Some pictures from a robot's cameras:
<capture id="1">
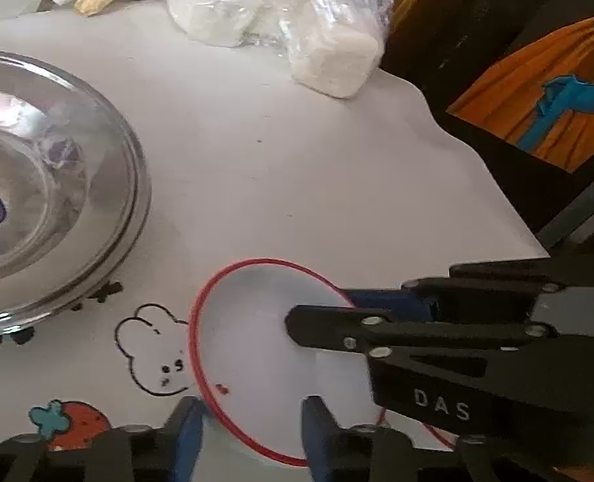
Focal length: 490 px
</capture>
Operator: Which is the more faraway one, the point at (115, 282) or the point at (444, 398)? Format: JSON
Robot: {"value": "point at (115, 282)"}
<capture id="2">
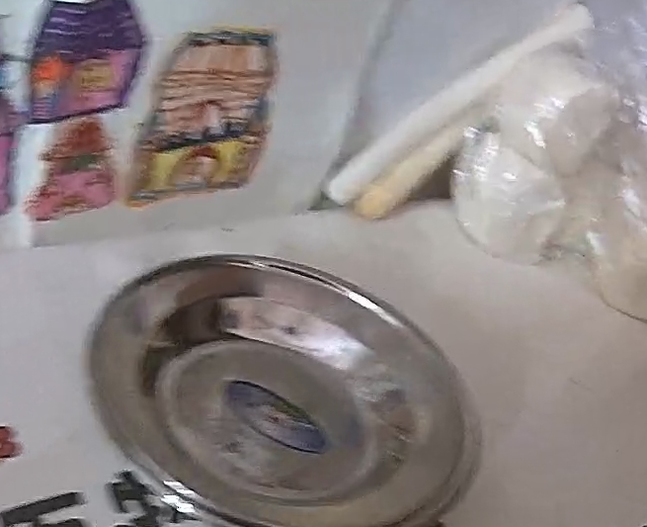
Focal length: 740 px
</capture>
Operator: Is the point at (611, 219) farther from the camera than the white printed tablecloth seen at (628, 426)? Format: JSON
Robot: {"value": true}
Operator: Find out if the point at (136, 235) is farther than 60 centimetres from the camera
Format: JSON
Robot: {"value": false}
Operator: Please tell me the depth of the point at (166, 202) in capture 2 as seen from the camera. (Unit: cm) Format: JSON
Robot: {"value_cm": 41.1}
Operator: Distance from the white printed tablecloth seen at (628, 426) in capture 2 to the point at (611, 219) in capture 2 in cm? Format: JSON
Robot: {"value_cm": 15.5}
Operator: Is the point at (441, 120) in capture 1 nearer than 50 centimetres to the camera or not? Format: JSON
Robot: {"value": false}
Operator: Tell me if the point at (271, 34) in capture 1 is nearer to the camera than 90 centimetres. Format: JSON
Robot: {"value": true}
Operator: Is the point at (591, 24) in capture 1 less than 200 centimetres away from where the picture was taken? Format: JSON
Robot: {"value": true}
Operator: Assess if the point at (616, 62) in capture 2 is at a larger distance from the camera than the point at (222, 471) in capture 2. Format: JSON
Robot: {"value": true}
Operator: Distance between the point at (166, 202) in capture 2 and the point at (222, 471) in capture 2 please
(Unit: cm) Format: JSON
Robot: {"value_cm": 18.4}
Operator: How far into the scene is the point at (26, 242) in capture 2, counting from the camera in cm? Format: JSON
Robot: {"value_cm": 36.9}
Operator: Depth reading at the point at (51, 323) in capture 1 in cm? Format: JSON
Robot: {"value_cm": 18.0}
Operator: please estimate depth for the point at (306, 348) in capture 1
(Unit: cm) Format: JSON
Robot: {"value_cm": 20.5}
